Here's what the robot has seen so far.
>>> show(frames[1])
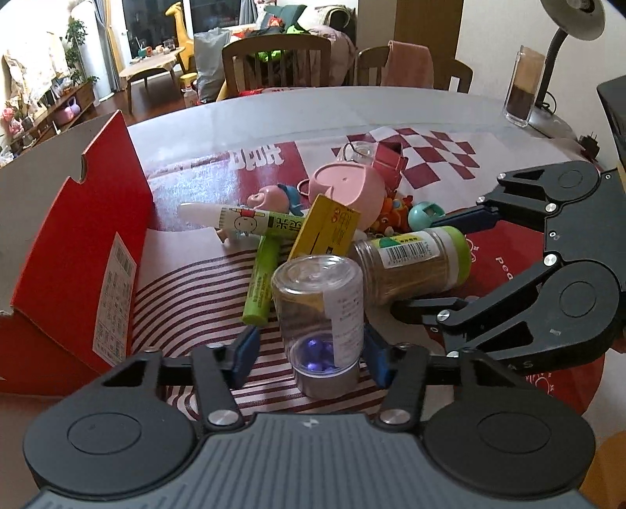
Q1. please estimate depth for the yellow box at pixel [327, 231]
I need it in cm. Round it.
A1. 17 centimetres

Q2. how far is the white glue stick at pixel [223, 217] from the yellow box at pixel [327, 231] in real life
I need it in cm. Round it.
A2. 7 centimetres

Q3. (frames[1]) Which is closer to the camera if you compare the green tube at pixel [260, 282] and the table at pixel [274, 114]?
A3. the green tube

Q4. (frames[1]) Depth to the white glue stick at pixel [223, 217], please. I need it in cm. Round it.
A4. 19 centimetres

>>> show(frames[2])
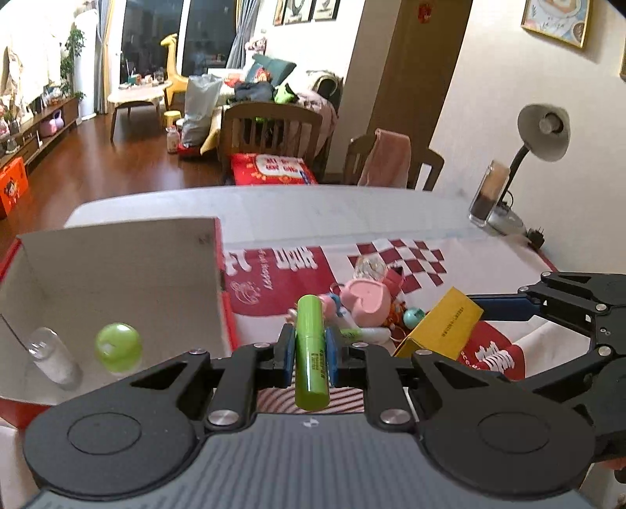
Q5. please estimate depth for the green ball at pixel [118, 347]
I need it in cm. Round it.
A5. 20 centimetres

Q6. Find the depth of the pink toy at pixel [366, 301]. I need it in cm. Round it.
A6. 37 centimetres

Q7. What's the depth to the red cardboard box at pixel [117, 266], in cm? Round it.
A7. 31 centimetres

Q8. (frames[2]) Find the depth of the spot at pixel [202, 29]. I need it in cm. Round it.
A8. 314 centimetres

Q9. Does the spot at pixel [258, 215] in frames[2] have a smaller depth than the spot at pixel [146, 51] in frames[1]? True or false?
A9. true

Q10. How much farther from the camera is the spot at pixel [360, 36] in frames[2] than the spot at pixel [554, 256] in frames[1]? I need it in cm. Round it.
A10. 147 centimetres

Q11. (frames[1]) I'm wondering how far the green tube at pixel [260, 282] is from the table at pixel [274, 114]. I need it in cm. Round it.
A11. 31 centimetres

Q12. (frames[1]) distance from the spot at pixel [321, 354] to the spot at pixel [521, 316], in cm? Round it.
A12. 9 centimetres

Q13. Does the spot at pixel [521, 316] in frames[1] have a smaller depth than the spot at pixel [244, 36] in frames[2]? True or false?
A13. true

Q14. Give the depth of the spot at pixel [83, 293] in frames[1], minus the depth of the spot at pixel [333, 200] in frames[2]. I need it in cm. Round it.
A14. -48 centimetres

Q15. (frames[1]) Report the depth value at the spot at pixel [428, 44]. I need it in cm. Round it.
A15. 163 centimetres

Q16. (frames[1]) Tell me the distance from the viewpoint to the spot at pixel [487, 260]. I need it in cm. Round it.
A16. 21 centimetres

